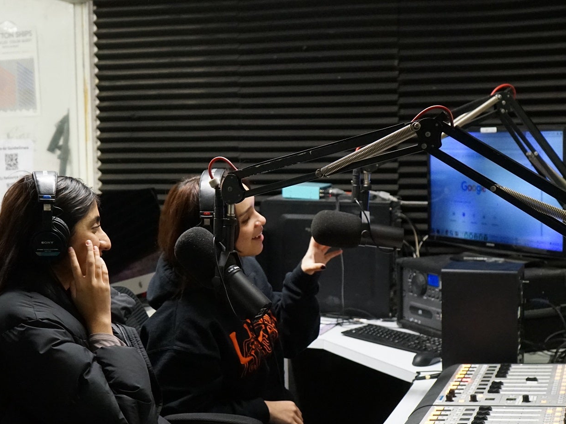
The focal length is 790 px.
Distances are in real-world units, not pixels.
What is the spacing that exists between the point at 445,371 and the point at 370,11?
1.92 meters

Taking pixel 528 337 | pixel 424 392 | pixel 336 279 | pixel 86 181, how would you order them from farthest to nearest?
pixel 86 181 → pixel 336 279 → pixel 528 337 → pixel 424 392

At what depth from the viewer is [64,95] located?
3979 millimetres

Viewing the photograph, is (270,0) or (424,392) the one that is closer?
(424,392)

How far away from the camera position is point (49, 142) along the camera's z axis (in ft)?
12.6

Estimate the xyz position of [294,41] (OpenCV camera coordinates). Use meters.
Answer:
(0.05, -0.81, 3.76)

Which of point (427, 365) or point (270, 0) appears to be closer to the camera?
point (427, 365)

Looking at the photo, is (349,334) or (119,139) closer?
(349,334)

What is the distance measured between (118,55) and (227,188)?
9.39 ft

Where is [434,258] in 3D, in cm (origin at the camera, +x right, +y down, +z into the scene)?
(57, 18, 301)

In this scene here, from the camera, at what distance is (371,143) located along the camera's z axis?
130 centimetres

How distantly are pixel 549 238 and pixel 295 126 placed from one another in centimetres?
147

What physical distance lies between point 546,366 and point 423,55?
178cm

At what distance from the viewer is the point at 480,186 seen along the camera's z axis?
298cm

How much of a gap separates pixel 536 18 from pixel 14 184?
2420 mm

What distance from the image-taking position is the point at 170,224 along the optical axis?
8.08 ft

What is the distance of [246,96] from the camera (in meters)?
3.89

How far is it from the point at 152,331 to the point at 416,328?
1097 mm

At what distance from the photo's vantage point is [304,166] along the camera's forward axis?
385 centimetres

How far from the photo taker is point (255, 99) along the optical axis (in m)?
3.86

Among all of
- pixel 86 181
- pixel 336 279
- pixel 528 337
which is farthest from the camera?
pixel 86 181

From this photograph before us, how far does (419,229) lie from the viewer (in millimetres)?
3606

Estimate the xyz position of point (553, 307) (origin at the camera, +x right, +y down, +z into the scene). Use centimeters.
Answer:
(92, 32, 270)
